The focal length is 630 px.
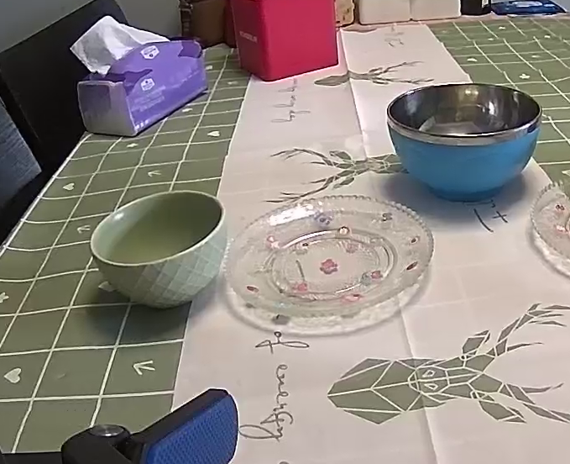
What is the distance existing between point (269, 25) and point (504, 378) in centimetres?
62.5

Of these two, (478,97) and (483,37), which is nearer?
(478,97)

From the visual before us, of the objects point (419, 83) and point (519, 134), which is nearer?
point (519, 134)

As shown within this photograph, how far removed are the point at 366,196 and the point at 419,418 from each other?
0.253 meters

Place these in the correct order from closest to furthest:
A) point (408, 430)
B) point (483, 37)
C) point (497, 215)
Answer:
point (408, 430)
point (497, 215)
point (483, 37)

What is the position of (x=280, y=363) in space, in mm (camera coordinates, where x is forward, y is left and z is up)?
(367, 4, -77)

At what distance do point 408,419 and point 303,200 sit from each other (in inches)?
10.54

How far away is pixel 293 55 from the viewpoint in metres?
0.848

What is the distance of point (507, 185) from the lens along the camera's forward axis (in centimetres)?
50.8

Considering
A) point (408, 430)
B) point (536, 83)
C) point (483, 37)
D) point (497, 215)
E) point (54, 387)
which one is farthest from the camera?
point (483, 37)

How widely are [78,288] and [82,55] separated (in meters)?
0.384

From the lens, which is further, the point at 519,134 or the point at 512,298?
the point at 519,134

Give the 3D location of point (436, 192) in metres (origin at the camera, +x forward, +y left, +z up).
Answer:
(0.502, -0.123, 0.032)

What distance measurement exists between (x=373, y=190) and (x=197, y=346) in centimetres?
22.3

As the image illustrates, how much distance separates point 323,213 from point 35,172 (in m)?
0.382

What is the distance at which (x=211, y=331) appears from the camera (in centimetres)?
40.3

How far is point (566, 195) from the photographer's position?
0.478 m

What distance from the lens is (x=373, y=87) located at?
2.530ft

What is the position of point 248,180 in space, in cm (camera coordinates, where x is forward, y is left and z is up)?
(59.0, 3.5, 4.8)

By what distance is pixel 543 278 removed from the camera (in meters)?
0.394

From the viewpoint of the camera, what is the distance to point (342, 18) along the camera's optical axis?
3.562 ft

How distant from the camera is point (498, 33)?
96.6cm

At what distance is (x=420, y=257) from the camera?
43.7 centimetres
